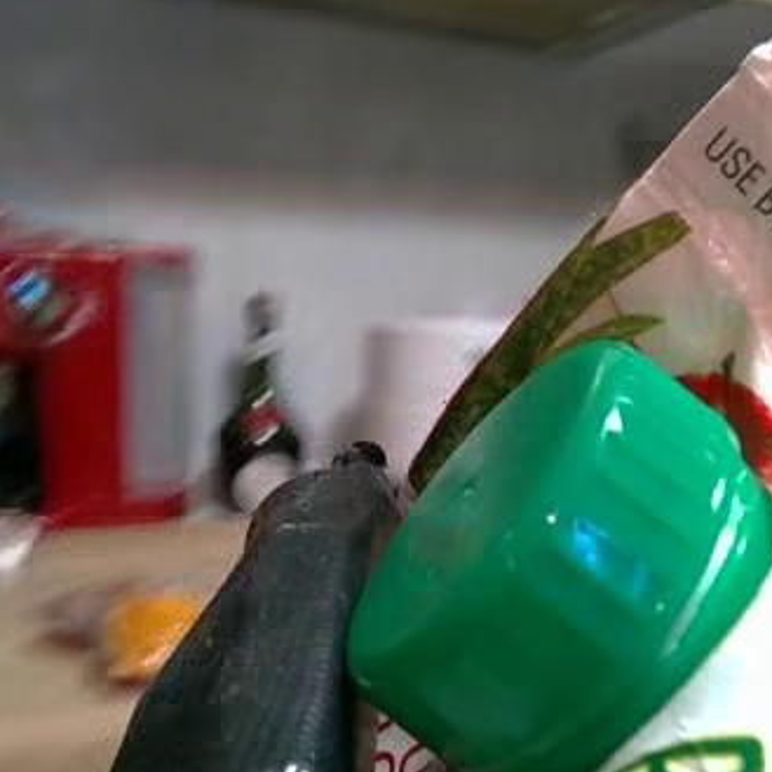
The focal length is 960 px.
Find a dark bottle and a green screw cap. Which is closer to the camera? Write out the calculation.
Dark bottle: at (259, 439), depth ≈ 99.0 cm
Green screw cap: at (592, 538), depth ≈ 6.3 cm
Comparison: 6.3 < 99.0
Closer: green screw cap
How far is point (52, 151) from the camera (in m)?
0.98
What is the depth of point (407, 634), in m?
0.07
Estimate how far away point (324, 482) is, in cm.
8.3
